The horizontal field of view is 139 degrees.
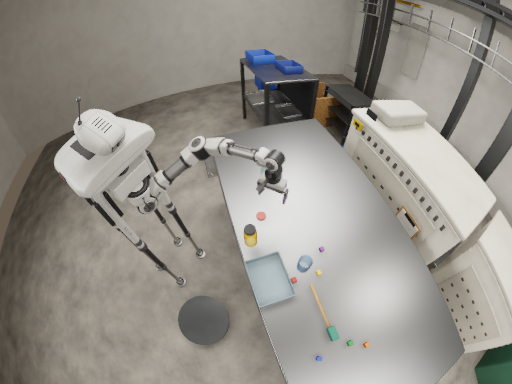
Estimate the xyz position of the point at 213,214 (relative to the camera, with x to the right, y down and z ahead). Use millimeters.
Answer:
(-454, 240, 2210)

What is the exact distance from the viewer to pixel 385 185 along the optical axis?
141.4 cm

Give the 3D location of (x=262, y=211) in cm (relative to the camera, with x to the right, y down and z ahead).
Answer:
(3.7, 11.1, 119.8)

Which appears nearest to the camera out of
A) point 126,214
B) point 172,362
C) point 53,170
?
point 172,362

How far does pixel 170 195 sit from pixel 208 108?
2.08 metres

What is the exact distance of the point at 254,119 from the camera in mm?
3373

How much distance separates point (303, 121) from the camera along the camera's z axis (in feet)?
5.89

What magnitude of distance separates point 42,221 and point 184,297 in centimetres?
282.4

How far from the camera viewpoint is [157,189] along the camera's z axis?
873mm

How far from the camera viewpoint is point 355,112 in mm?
1520

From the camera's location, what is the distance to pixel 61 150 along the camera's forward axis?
737mm

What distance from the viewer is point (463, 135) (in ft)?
7.87

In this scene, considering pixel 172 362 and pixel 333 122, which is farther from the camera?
pixel 333 122

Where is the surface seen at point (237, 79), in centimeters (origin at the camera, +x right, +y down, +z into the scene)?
(-44.2, -268.8, 453.0)

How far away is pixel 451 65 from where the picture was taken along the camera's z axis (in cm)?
210.0

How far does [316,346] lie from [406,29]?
17.442 ft

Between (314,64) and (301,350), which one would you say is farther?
(314,64)

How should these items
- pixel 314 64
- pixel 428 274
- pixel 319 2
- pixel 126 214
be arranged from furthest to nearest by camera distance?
pixel 314 64, pixel 319 2, pixel 126 214, pixel 428 274

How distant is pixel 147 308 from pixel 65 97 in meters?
4.99

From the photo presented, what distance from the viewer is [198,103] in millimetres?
3846

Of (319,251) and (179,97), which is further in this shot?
(179,97)

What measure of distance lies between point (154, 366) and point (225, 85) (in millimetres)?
5064

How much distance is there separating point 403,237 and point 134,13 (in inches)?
205.53
